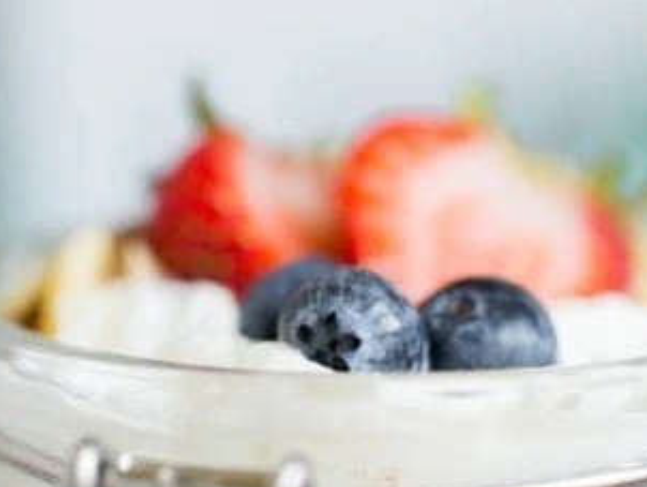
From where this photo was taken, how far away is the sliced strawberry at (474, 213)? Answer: about 38.6 centimeters
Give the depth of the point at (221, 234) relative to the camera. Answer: about 38.5 centimeters
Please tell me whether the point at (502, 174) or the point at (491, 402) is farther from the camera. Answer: the point at (502, 174)
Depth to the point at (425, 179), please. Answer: about 38.3 centimeters
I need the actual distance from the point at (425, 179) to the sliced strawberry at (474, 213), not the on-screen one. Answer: about 0.8 centimeters
